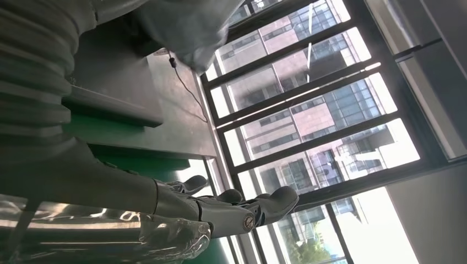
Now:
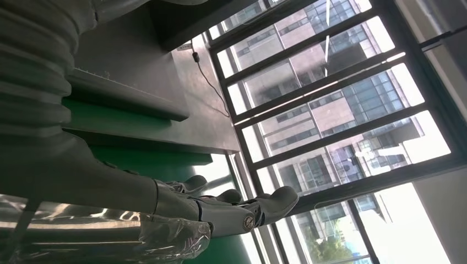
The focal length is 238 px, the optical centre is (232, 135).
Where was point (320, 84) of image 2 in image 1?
[301, 90]
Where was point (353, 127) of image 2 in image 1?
[333, 132]
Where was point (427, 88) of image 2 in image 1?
[400, 97]
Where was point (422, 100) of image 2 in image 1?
[395, 109]
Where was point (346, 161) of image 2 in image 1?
[325, 165]
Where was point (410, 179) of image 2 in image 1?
[384, 183]
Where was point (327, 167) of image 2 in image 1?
[308, 171]
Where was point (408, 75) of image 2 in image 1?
[383, 84]
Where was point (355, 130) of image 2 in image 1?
[334, 135]
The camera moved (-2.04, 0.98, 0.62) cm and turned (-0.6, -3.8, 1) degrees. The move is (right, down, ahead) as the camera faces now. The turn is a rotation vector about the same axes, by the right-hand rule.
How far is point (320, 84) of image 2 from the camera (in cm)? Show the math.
Match in image 1: (301, 90)
Lens distortion: small
Without the rotation = (301, 90) rotated by (0.6, 3.8, -1) degrees = (318, 85)
Disparity in x = 318 - 320 = -2 px, too small to triangulate
Depth ≈ 281.7 cm
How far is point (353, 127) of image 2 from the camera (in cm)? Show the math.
Match in image 1: (333, 132)
Lens distortion: small
Without the rotation = (333, 132) rotated by (0.6, 3.8, -1) degrees = (352, 127)
Disparity in x = 352 - 353 = -1 px, too small to triangulate
Depth ≈ 260.8 cm
